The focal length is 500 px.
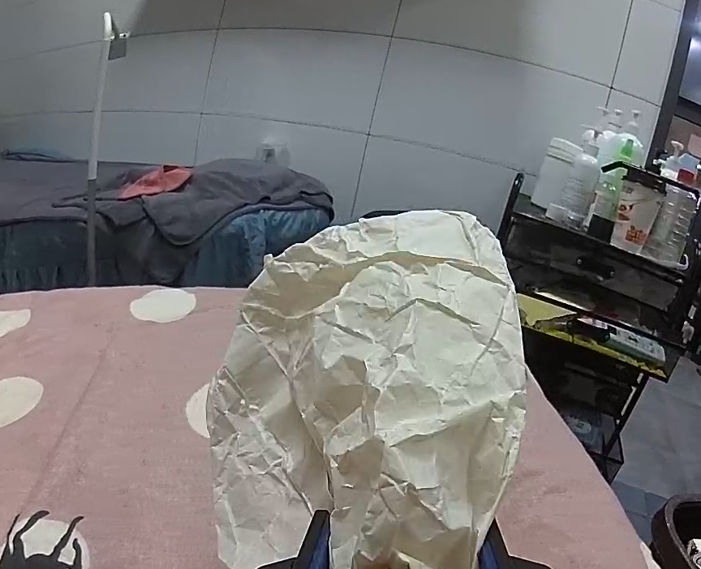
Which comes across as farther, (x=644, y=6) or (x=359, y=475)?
(x=644, y=6)

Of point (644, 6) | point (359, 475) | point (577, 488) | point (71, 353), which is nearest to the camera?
point (359, 475)

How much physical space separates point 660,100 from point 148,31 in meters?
1.658

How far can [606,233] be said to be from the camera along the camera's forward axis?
78.5 cm

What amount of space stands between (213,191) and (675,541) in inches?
36.85

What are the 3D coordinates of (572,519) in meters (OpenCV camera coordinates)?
(0.141, 0.146, 0.269)

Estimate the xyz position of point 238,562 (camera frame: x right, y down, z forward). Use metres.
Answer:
(-0.033, 0.075, 0.120)

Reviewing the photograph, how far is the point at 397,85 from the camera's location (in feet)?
4.318

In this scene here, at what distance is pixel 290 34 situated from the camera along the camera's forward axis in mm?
1392

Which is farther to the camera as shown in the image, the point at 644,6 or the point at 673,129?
the point at 673,129

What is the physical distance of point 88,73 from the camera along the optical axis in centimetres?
172.5

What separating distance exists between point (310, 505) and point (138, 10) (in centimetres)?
201.5

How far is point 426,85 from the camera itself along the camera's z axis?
4.221ft

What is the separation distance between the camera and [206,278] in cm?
89.4

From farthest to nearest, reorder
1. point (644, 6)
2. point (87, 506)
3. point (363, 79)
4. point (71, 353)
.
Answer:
point (363, 79), point (644, 6), point (71, 353), point (87, 506)

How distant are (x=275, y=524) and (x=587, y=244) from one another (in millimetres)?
798

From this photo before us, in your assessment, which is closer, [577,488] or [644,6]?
[577,488]

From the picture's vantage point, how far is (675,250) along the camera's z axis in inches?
29.12

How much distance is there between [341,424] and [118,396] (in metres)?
0.295

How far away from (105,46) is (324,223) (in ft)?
2.339

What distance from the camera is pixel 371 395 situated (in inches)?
4.19

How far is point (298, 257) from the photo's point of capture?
0.152 meters

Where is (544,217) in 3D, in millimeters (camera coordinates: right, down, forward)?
(331, -127, 821)
